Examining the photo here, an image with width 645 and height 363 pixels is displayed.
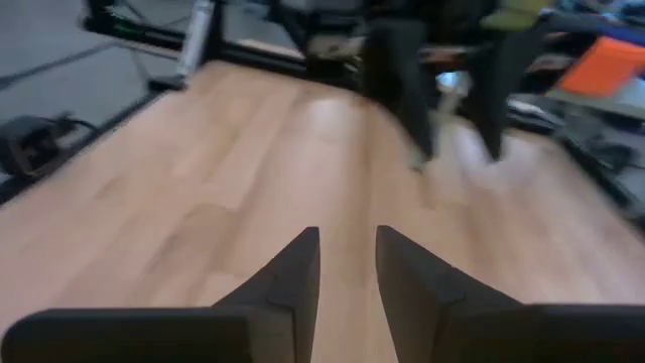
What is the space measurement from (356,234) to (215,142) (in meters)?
0.224

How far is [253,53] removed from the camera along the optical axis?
677mm

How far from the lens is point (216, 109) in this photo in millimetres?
503

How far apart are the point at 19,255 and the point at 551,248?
52.9cm

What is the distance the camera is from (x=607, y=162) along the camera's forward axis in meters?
0.558

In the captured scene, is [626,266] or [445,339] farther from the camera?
[626,266]

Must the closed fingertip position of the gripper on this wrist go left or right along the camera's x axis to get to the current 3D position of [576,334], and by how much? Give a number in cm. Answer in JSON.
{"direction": "right", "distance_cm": 1.8}

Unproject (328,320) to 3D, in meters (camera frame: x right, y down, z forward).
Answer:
(0.007, 0.110, 0.264)

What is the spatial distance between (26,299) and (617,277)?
0.560m

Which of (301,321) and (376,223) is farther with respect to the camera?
(376,223)

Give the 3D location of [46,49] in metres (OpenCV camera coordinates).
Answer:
(-1.864, -0.914, 2.225)

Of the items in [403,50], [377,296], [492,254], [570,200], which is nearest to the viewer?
[403,50]

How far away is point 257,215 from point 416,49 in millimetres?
226

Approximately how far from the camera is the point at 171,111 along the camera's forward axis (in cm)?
47.5

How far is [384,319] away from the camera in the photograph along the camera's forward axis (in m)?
0.273

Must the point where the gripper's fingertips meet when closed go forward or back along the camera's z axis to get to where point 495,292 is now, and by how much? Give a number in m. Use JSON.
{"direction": "back", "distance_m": 0.044}

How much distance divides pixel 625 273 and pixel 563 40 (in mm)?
327

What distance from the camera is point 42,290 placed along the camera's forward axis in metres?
0.241

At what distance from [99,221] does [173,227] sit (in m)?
0.065

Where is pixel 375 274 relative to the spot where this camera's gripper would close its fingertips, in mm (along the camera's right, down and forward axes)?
(42, 67, 199)

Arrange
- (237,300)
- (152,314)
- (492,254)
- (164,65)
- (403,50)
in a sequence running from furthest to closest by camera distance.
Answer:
(164,65)
(492,254)
(403,50)
(237,300)
(152,314)

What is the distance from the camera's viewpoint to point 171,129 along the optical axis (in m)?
0.438

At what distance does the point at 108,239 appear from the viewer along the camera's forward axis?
28.6 cm

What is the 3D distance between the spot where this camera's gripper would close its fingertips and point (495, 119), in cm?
13.1

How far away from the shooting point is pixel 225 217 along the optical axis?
33.1 centimetres

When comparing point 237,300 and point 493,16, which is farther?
point 493,16

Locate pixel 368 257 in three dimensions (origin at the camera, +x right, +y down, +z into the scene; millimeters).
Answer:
(48, 72, 323)
